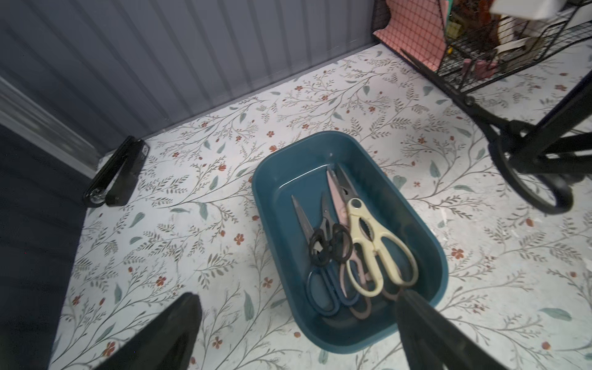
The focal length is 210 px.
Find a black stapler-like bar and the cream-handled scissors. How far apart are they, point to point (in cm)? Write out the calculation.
Black stapler-like bar: pixel (126, 161), depth ≈ 42.9 cm
Cream-handled scissors: pixel (375, 249), depth ≈ 26.3 cm
Offset in the image plane ≈ 46.8 cm
Depth offset = 42.9 − 26.3 = 16.6 cm
Distance = √(offset in the image plane² + depth offset²) = √(46.8² + 16.6²) = 49.7 cm
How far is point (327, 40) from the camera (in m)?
0.538
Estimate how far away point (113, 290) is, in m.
0.319
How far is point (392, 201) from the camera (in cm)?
26.0
